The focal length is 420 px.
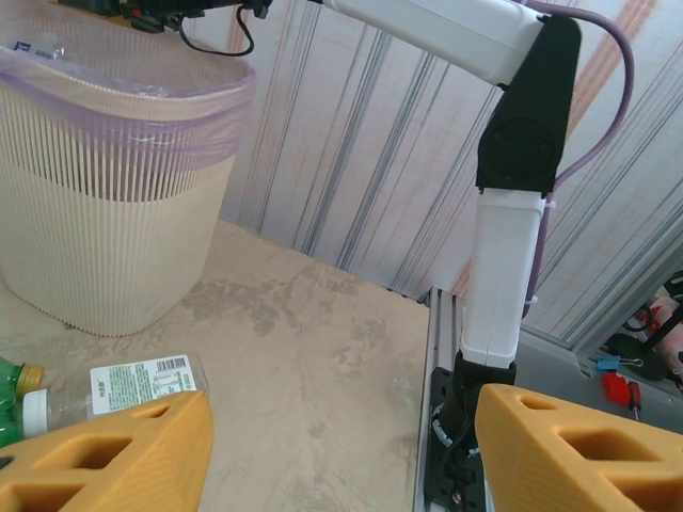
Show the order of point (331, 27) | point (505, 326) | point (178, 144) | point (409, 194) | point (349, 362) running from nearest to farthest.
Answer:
point (178, 144) → point (505, 326) → point (349, 362) → point (331, 27) → point (409, 194)

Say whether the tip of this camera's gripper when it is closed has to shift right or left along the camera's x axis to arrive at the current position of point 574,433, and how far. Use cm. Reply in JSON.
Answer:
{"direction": "right", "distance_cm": 3.9}

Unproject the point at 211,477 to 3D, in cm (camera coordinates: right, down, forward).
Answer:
(-12.2, 21.8, 40.1)

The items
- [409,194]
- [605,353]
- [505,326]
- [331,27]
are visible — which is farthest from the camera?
[605,353]

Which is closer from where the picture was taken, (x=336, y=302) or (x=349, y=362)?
(x=349, y=362)

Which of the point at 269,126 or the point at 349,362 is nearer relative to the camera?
the point at 349,362

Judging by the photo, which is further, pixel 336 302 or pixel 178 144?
pixel 336 302

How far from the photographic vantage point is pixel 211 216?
52.6cm

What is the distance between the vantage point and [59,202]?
0.366 metres

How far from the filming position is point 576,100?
601mm

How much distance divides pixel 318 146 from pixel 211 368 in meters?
0.411

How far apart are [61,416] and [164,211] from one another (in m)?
0.207

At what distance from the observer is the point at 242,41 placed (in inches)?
26.31

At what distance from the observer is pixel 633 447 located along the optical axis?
0.214 ft

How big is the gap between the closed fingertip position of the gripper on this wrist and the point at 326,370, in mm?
476

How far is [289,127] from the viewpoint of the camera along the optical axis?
71.9cm

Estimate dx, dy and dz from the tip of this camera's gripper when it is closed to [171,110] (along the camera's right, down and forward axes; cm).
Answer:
(-13.6, -15.1, 24.4)

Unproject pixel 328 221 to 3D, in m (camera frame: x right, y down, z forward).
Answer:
(-0.017, -0.060, 0.789)

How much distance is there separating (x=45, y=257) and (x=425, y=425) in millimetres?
477

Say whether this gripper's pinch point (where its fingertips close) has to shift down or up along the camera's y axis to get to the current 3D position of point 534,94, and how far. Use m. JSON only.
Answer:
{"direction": "up", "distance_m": 0.156}

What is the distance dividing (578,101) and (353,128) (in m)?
0.338

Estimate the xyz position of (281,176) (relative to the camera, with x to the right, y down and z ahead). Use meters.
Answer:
(-0.103, -0.141, 0.767)

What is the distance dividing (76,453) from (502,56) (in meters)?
0.363

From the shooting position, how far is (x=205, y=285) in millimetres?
608

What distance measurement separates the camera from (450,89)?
2.069 feet

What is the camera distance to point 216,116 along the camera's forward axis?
391 mm

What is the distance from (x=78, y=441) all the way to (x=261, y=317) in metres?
0.530
